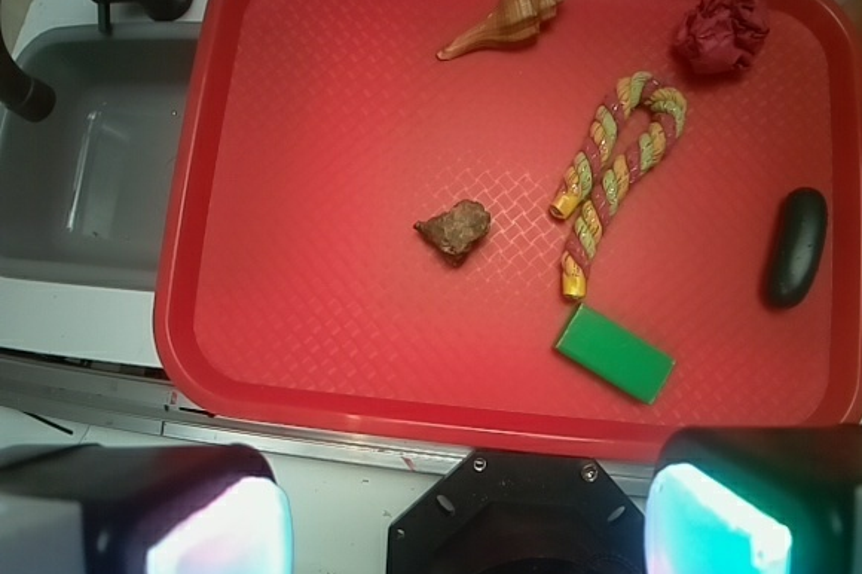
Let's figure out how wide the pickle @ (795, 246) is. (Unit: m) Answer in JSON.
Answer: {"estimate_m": 0.026}
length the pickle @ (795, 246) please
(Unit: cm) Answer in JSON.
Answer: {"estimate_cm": 7.0}
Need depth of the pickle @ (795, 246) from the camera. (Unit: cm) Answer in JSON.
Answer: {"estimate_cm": 25.8}
